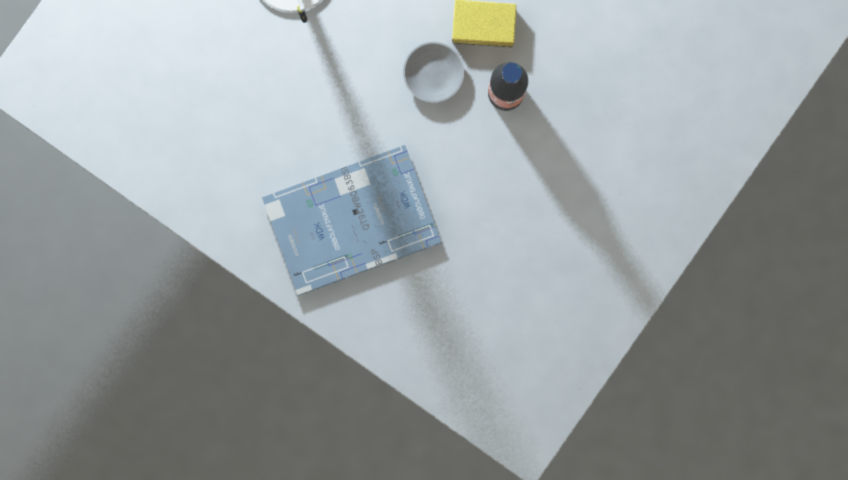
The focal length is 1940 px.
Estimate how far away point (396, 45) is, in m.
3.192
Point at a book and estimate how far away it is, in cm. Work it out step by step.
Pixel: (351, 220)
Edge pixels: (280, 246), (422, 194)
Apparent span = √((422 − 280)² + (246 − 194)²) = 151 px
Physical span ≈ 24.6 cm
Depth = focal length × physical span / apparent span = 1940 × 24.6 / 151 = 316.1 cm
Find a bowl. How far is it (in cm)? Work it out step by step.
Pixel: (433, 72)
Edge pixels: (403, 72), (463, 72)
Apparent span = 463 − 403 = 60 px
Physical span ≈ 9.8 cm
Depth = focal length × physical span / apparent span = 1940 × 9.8 / 60 = 316.9 cm
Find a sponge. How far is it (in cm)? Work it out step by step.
Pixel: (484, 23)
Edge pixels: (453, 21), (514, 25)
Apparent span = √((514 − 453)² + (25 − 21)²) = 61 px
Physical span ≈ 9.9 cm
Depth = focal length × physical span / apparent span = 1940 × 9.9 / 61 = 314.9 cm
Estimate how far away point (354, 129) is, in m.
3.184
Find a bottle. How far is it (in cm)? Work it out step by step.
Pixel: (507, 86)
Edge pixels: (490, 80), (525, 92)
Apparent span = √((525 − 490)² + (92 − 80)²) = 37 px
Physical span ≈ 5.8 cm
Depth = focal length × physical span / apparent span = 1940 × 5.8 / 37 = 304.1 cm
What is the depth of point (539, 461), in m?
3.150
